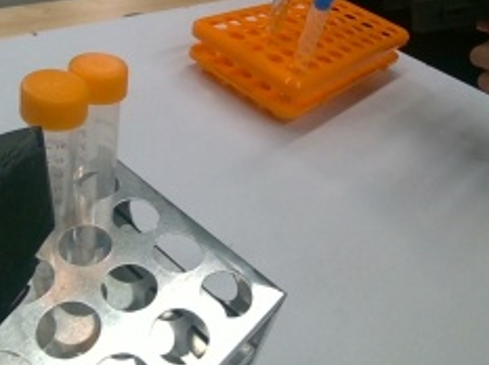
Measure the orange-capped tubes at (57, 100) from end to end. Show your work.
Physical size ≈ 1.9 cm
Endpoints: (22, 100), (87, 100)
Apparent size = 87 − 22 = 65 px
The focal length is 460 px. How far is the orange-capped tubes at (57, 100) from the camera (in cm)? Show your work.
Depth = focal length × physical size / apparent size = 460 × 1.9 / 65 = 13.4 cm
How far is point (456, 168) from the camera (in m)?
0.401
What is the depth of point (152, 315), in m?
0.146
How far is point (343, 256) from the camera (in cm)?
29.0
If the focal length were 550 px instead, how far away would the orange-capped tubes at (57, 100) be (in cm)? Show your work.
Depth = focal length × physical size / apparent size = 550 × 1.9 / 65 = 16.1 cm
